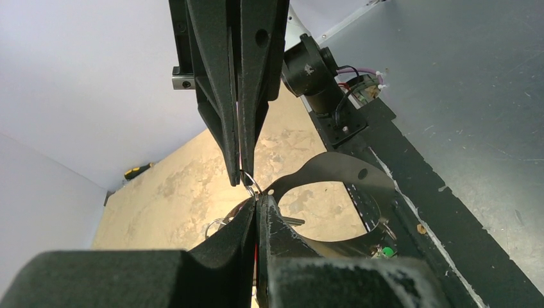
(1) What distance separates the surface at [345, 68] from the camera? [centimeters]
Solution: 57.9 centimeters
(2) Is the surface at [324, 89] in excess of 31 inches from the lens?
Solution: no
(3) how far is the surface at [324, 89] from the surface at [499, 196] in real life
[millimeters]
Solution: 292 millimeters
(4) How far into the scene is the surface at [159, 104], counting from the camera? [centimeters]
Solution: 78.9 centimeters
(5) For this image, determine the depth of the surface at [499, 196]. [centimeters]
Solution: 30.2 centimeters
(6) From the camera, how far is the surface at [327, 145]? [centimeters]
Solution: 49.6 centimeters
